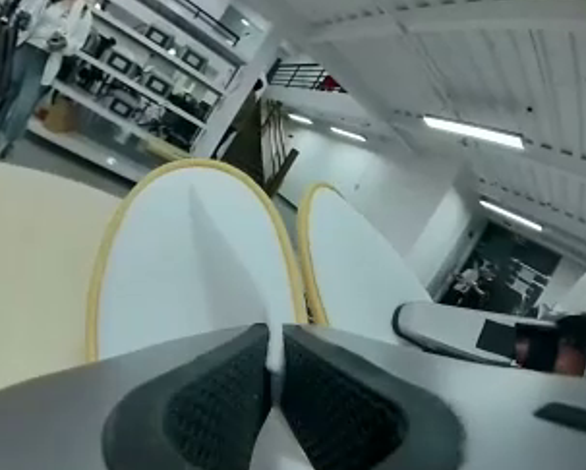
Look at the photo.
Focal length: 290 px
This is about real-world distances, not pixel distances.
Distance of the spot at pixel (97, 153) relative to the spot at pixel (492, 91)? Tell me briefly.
Best guess: 430 centimeters.

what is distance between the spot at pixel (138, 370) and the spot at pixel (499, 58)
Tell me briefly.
Roughly 313 centimeters.

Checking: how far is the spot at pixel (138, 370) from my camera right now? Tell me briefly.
About 9 centimeters.

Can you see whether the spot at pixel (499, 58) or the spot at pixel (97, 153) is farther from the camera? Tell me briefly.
The farther one is the spot at pixel (97, 153).

